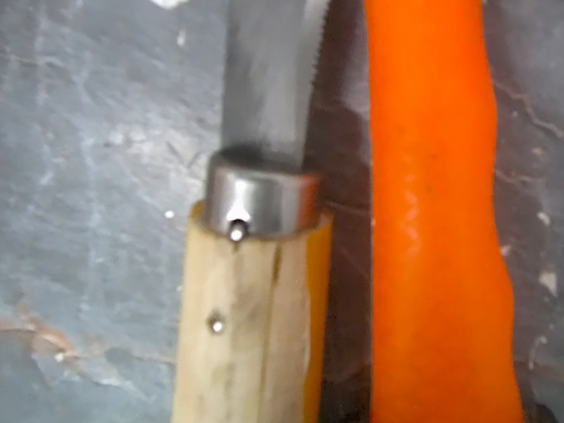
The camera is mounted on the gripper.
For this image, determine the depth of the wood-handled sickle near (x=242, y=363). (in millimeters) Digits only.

80

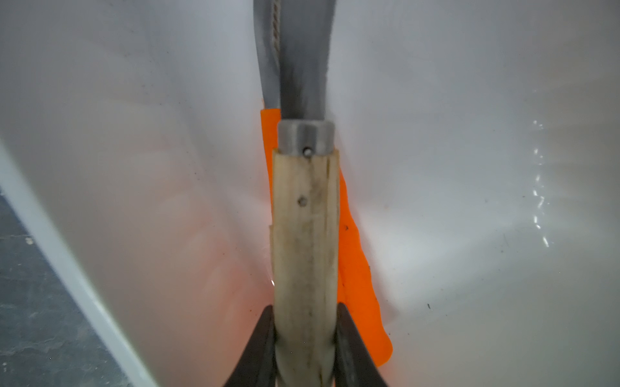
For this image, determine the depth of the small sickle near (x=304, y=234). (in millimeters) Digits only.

62

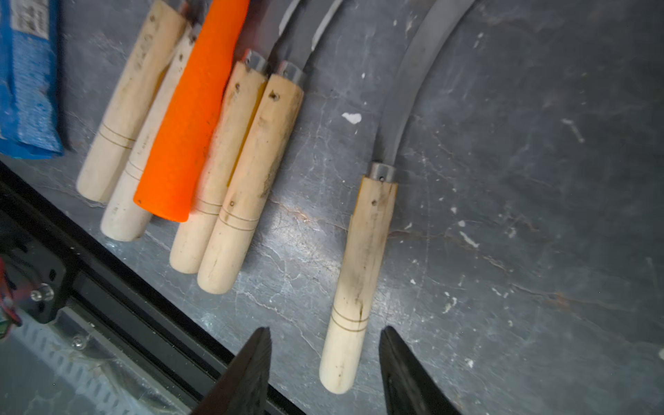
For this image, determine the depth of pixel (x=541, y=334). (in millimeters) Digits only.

142

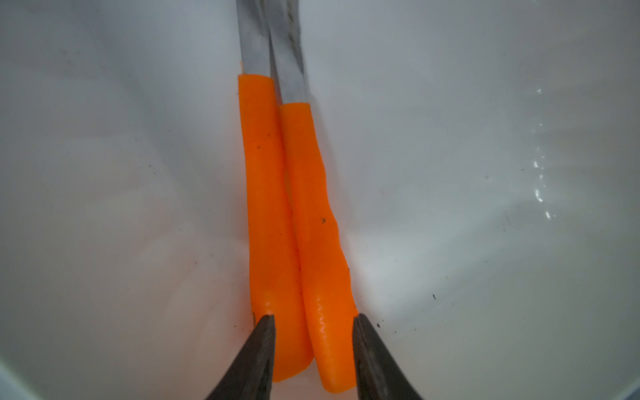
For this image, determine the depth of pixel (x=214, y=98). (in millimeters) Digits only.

103

